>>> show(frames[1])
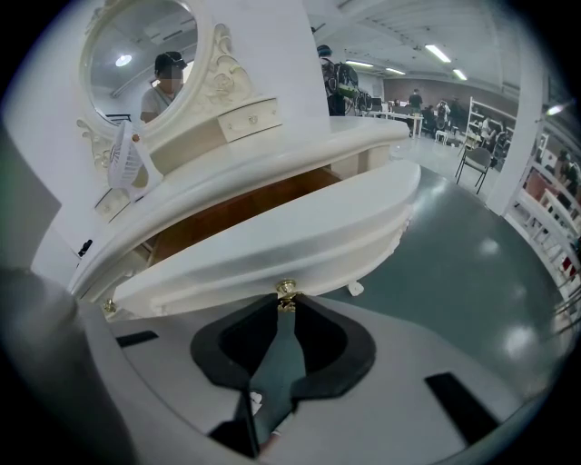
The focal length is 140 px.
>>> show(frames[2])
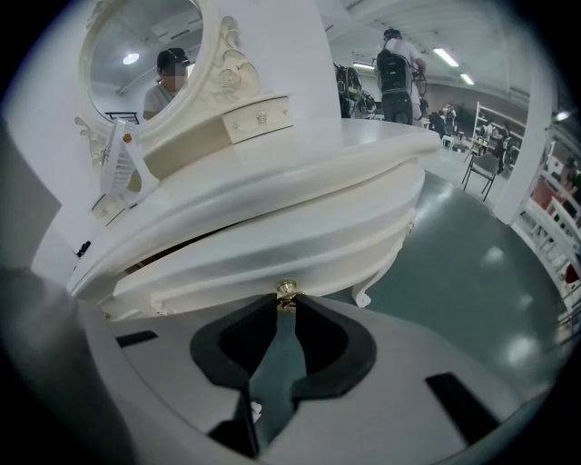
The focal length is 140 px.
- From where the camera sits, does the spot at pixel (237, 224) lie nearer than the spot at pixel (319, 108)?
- yes
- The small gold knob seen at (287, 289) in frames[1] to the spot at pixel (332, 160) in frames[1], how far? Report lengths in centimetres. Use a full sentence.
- The distance from the small gold knob seen at (287, 289) in frames[1] to the spot at pixel (332, 160) in frames[1] is 14.4 cm.
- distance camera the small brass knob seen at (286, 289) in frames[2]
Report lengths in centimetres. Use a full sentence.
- Relative to the camera, the small brass knob seen at (286, 289) in frames[2] sits at a depth of 11.5 cm.
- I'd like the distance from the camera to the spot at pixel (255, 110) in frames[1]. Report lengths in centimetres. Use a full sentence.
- The camera sees the spot at pixel (255, 110) in frames[1] at a depth of 29.1 cm.
